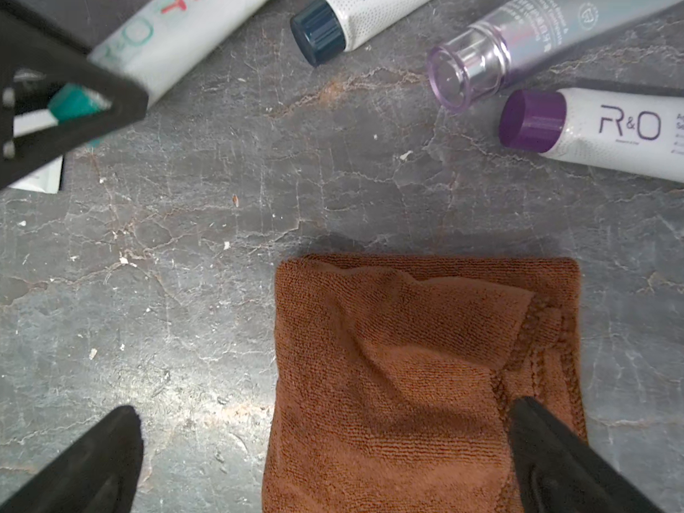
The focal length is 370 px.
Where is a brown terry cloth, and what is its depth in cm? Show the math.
Position in the image: (413, 343)
Edges: (274, 411), (583, 411)
Size in the image = 583 - 274 = 309 px
True size: about 14.3 cm
Depth = focal length * true size / size in the image = 370 * 14.3 / 309 = 17.1 cm
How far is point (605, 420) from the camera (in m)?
0.19
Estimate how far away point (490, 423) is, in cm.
16.9
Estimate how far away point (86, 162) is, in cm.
23.3
